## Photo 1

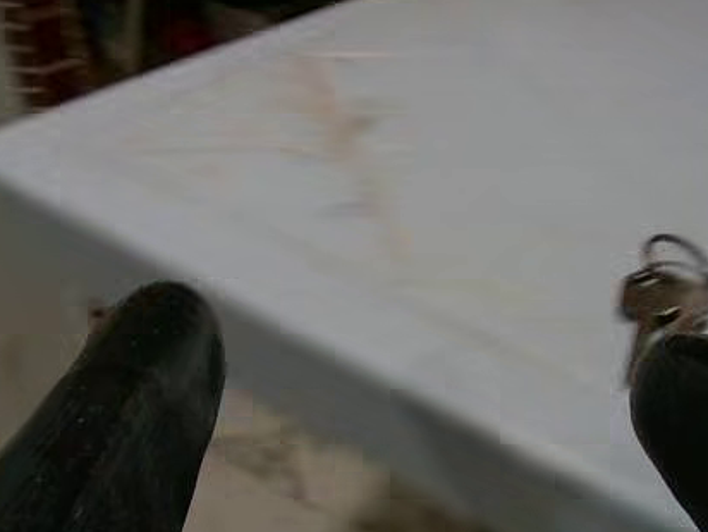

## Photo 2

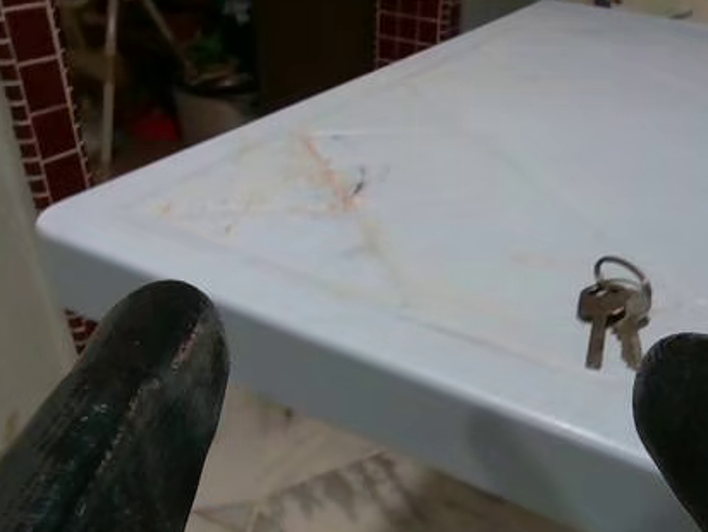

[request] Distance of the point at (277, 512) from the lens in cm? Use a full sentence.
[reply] The photo places the point at (277, 512) at a depth of 104.0 centimeters.
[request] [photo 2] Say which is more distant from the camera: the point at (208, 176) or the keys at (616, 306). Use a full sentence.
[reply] Between the point at (208, 176) and the keys at (616, 306), the more distant from the lens is the point at (208, 176).
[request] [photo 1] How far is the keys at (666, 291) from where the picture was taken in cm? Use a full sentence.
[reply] Looking through the camera, the keys at (666, 291) are about 22.0 centimeters away.
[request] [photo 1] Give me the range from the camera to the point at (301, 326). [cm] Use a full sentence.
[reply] The point at (301, 326) appears at a camera distance of 21.4 centimeters.
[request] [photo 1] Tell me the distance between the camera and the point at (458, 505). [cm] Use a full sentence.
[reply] The camera is separated from the point at (458, 505) by 19.9 centimeters.
